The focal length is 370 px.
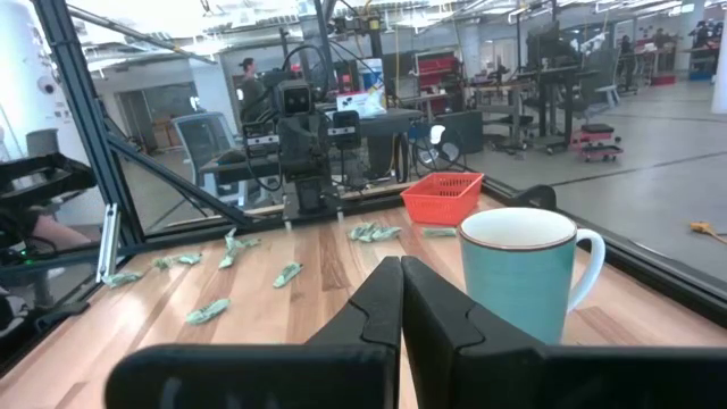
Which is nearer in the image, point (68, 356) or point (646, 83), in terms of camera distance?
point (68, 356)

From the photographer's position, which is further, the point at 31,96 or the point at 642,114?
the point at 642,114

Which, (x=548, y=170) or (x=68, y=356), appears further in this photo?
(x=548, y=170)

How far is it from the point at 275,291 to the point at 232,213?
289 millimetres

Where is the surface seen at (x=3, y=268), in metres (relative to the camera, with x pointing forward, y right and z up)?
(0.697, -0.687, -0.116)

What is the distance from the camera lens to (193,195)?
0.72m

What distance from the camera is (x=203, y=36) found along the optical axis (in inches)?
143.66

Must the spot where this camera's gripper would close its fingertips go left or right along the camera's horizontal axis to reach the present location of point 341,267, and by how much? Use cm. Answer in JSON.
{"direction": "left", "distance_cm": 4.7}

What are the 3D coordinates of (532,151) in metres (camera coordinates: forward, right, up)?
(3.971, 1.792, 0.599)

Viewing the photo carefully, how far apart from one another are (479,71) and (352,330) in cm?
432.4

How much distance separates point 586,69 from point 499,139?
1.05m

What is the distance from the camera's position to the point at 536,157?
12.632 feet

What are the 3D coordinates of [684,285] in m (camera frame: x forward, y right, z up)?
(0.366, 0.318, -0.078)

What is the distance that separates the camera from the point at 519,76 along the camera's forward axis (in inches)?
150.55

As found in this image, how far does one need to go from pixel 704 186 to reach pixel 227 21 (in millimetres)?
4405

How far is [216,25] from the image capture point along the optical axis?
3.65m

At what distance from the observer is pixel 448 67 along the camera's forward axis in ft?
13.09

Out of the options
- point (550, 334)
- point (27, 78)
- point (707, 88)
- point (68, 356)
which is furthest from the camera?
point (707, 88)

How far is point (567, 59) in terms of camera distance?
11.993 ft

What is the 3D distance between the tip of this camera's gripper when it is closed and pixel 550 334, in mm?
263

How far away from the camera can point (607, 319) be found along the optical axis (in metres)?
0.36

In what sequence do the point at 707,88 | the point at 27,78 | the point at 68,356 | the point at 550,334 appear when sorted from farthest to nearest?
the point at 707,88, the point at 27,78, the point at 68,356, the point at 550,334

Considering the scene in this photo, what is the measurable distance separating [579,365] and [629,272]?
485mm

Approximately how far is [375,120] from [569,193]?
8.195 ft

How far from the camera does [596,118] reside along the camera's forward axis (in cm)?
373.4

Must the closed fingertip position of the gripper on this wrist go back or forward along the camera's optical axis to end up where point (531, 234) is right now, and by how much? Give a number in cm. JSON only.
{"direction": "forward", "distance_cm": 19.0}

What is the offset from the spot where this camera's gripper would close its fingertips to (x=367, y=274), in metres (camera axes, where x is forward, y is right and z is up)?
(0.409, -0.008, -0.075)
